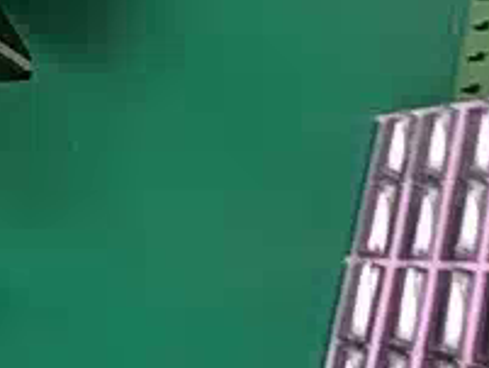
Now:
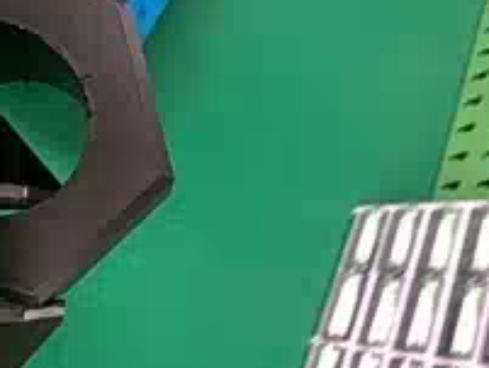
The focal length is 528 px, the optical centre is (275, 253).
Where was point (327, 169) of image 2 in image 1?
[347, 74]
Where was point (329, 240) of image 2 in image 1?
[350, 152]
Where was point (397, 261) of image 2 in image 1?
[434, 168]
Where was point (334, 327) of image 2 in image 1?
[370, 244]
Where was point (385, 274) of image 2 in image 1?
[422, 182]
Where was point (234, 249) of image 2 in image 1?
[261, 166]
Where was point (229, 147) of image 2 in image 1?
[247, 49]
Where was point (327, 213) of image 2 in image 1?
[351, 123]
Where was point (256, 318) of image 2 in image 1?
[289, 239]
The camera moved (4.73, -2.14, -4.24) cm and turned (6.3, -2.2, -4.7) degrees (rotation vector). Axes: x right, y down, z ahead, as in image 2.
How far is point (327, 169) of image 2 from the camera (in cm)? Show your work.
In image 1: (347, 74)
Lens distortion: small
Without the rotation = (347, 74) rotated by (-6.3, 2.2, 4.7) degrees = (377, 143)
Shift in x = 377 - 327 = 50 px
Pixels from centre = 377 - 275 = 102 px
Depth = (focal length × move right - pixels from centre × move ahead) / shift = (528 × 4.73 - 102 × (-4.24)) / 50 = (2497.44 - (-432.48)) / 50 = 2929.92 / 50 = 58.6 cm
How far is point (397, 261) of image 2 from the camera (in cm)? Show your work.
In image 1: (434, 168)
Lens distortion: small
Without the rotation = (434, 168) rotated by (-6.3, 2.2, 4.7) degrees = (459, 240)
Shift in x = 459 - 397 = 62 px
Pixels from centre = 459 - 275 = 184 px
Depth = (focal length × move right - pixels from centre × move ahead) / shift = (528 × 4.73 - 184 × (-4.24)) / 62 = (2497.44 - (-780.16)) / 62 = 3277.6 / 62 = 52.9 cm
